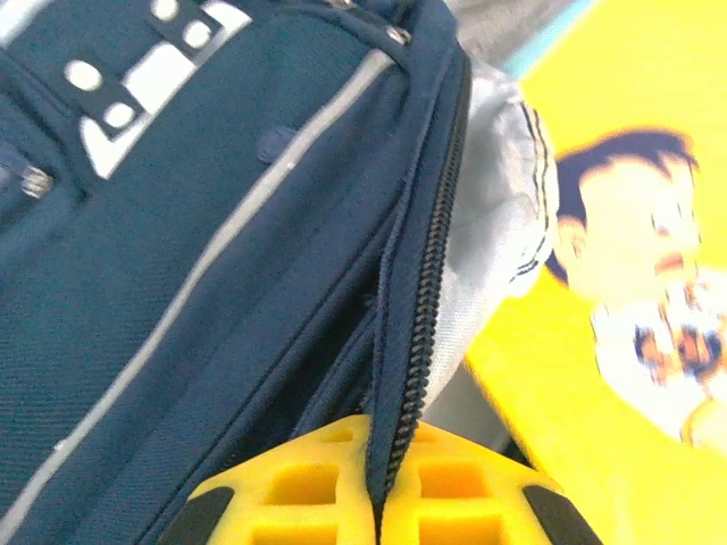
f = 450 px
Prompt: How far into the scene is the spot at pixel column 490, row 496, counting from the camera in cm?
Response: 6.1

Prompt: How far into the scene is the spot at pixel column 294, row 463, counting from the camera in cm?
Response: 7.1

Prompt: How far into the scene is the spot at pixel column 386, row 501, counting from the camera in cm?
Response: 6.0

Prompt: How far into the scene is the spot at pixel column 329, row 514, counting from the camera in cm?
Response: 5.8

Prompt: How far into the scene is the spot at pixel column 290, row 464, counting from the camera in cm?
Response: 7.0

